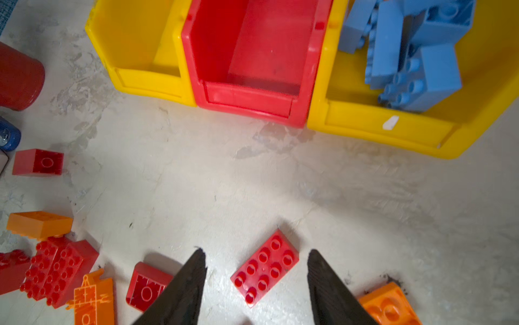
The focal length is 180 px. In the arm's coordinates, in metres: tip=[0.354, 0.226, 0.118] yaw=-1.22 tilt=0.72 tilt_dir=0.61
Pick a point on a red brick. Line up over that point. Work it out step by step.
Red brick: at (265, 267)
Going straight down, the gripper lands at: (276, 237)
Error right in the picture ~ -0.012 m
Error up in the picture ~ -0.027 m
Picture right, in the arm's axes = (cos(yaw), sin(yaw)) = (cos(-1.22), sin(-1.22)) = (0.344, -0.939)
Picture up, in the arm's axes = (-sin(yaw), cos(yaw)) = (0.939, 0.344)
Move = error right * picture right + error up * picture up = -0.012 * (0.344, -0.939) + (-0.027) * (0.939, 0.344) = (-0.029, 0.002) m
Target = tip + move = (0.354, 0.226) + (-0.029, 0.002) = (0.325, 0.228) m
Distance to move = sqrt((-0.029)**2 + 0.002**2) = 0.029 m
Already lined up (within 0.02 m)? 0.029 >= 0.02, so no
